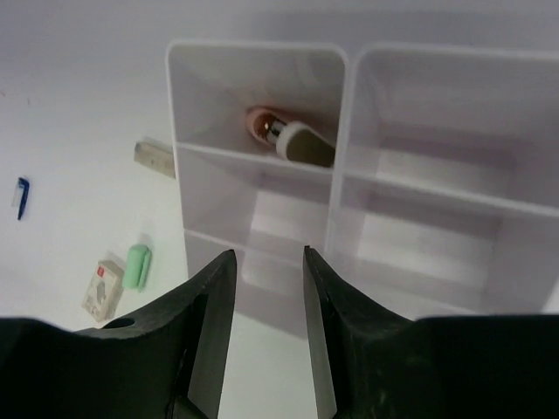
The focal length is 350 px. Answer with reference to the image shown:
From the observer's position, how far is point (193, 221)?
0.718 feet

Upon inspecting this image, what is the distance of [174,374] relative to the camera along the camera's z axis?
62 millimetres

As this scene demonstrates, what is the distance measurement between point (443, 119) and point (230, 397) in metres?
0.274

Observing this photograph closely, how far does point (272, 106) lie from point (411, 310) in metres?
0.172

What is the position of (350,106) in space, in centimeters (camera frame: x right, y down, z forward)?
(2.8, -4.3, 14.1)

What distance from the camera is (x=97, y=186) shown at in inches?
14.38

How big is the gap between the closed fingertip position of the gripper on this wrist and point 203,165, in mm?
93

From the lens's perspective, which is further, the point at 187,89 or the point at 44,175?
the point at 44,175

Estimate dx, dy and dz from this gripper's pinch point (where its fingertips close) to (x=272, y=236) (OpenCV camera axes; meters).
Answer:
(-0.002, 0.001, 0.136)

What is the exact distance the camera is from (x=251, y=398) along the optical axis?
0.955 ft

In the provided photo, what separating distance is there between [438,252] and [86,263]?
1.134ft

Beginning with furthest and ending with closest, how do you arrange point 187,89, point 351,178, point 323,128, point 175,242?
point 175,242, point 323,128, point 187,89, point 351,178

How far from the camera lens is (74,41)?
0.387 m

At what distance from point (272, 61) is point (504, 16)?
7.12 inches

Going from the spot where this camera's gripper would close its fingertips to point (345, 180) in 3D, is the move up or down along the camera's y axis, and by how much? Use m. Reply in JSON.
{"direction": "up", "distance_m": 0.034}

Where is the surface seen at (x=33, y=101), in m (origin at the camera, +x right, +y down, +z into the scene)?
(-0.297, -0.133, 0.409)

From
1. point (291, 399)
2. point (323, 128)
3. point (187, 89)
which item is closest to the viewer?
point (187, 89)

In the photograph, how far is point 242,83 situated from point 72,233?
292 millimetres

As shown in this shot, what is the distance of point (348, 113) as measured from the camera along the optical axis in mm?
142

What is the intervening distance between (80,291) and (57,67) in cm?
25.9

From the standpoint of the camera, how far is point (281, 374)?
28.2cm

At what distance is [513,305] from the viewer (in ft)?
0.547

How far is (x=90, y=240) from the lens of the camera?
367 millimetres

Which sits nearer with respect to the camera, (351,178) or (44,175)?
(351,178)

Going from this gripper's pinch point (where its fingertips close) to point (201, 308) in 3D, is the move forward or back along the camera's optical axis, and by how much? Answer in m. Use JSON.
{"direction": "back", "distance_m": 0.065}

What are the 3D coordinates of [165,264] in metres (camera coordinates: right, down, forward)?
(-0.110, 0.050, 0.329)

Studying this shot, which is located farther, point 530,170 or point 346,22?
point 346,22
